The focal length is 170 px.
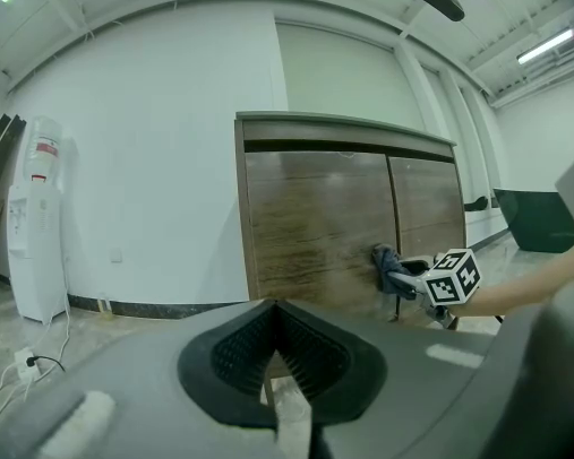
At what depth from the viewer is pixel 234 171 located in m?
0.82

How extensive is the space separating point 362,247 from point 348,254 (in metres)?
0.04

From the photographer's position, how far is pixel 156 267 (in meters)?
0.74

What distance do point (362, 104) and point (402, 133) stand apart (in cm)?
109.1

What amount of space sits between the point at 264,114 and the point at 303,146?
0.11m

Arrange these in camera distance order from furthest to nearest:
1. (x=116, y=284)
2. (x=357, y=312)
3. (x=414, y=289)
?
(x=116, y=284) > (x=357, y=312) > (x=414, y=289)

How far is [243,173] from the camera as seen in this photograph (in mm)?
316

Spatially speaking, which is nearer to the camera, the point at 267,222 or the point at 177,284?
the point at 267,222

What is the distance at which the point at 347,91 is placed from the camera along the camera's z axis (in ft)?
3.65

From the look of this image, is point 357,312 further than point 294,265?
Yes

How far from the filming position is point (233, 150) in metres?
0.81

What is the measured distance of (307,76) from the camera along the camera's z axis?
40.85 inches

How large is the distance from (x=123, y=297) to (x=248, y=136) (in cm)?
109.1

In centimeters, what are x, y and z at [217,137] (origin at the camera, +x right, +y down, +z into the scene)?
(-36.3, -49.4, 78.8)

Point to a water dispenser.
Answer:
(35,221)

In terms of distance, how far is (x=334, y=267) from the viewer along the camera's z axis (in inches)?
14.51

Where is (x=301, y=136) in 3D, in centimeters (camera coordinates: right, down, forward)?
(3.5, -20.2, 34.0)

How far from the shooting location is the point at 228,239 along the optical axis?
2.693 ft
